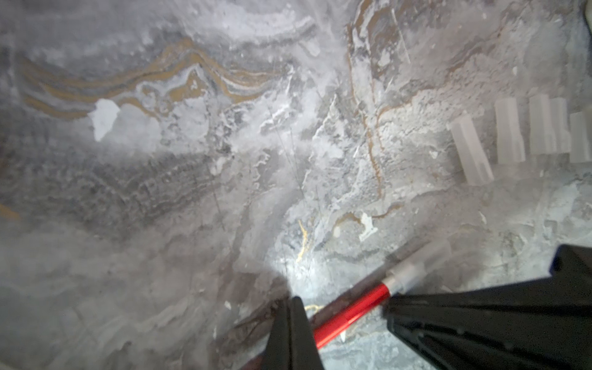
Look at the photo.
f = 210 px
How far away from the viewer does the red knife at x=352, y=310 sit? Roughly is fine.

around 0.11 m

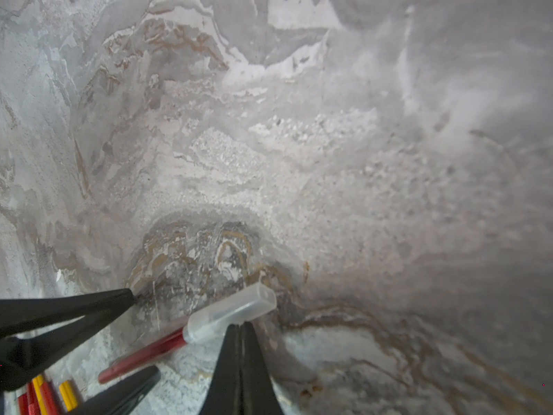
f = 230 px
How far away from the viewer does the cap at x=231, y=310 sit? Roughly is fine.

around 0.10 m

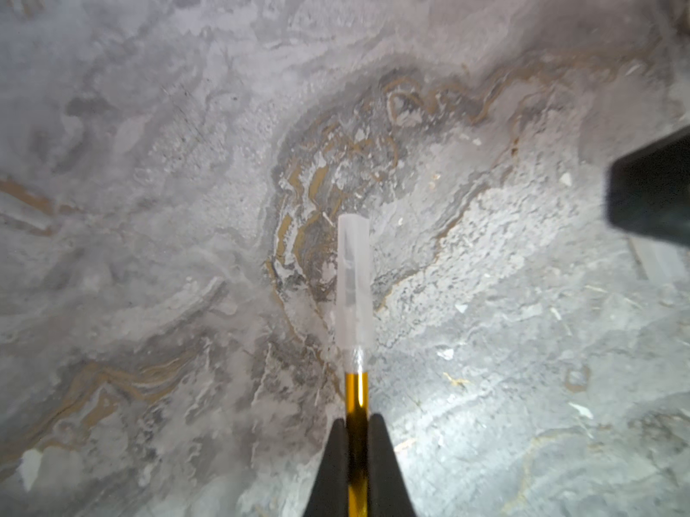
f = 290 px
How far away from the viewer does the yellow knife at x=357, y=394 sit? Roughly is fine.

around 0.09 m

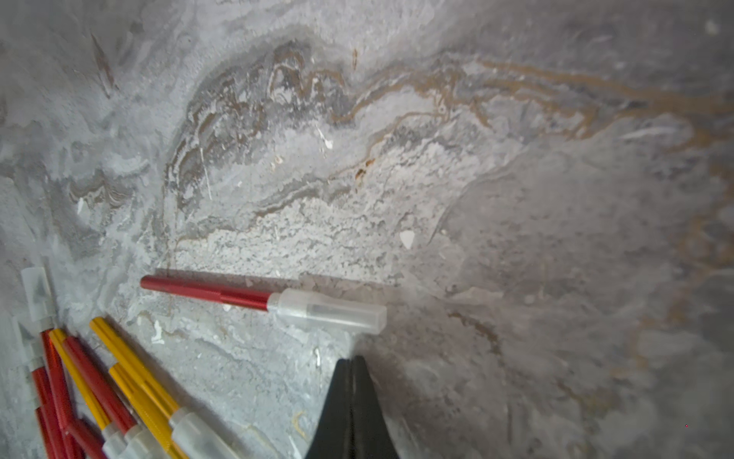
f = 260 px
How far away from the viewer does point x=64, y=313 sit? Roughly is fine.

around 0.20 m

